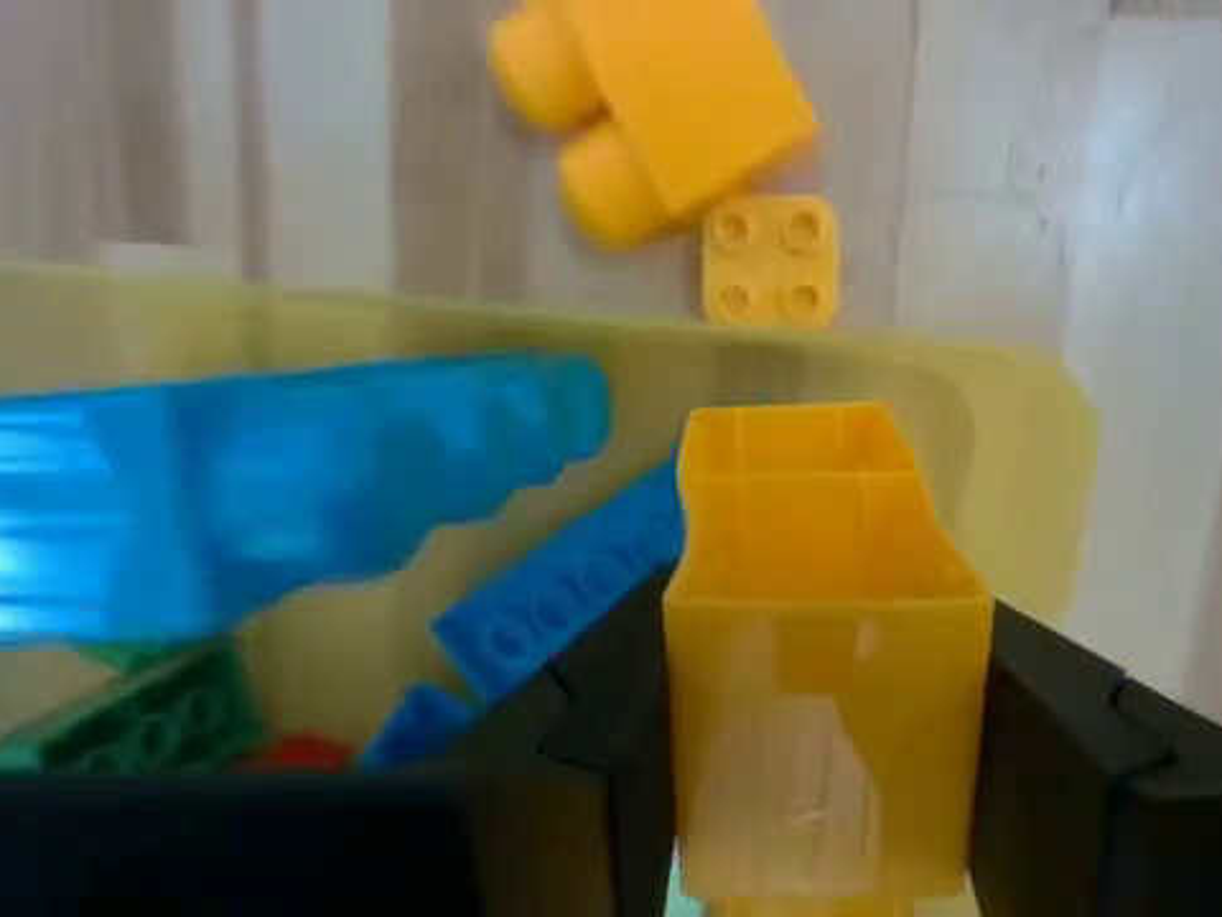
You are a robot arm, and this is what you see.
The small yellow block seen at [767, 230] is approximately 3 cm in width.
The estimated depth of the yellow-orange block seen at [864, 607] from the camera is 8 cm.
